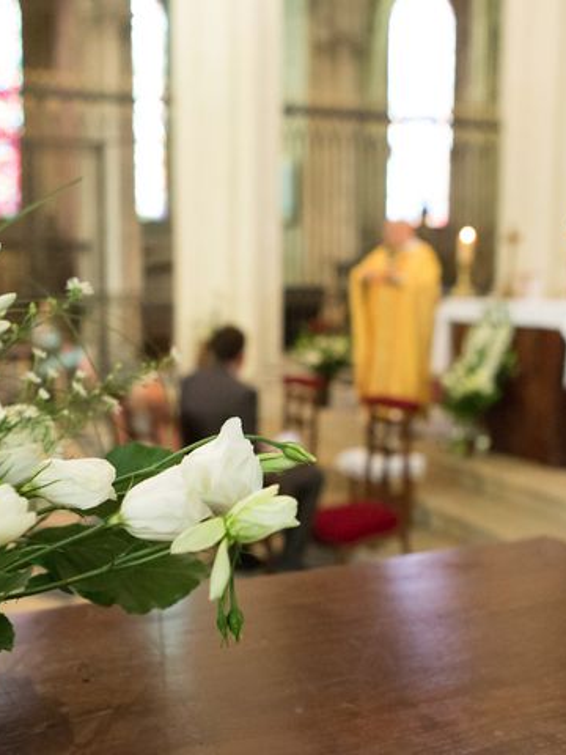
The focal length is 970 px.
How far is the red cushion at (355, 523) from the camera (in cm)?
403.1
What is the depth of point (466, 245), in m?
6.293
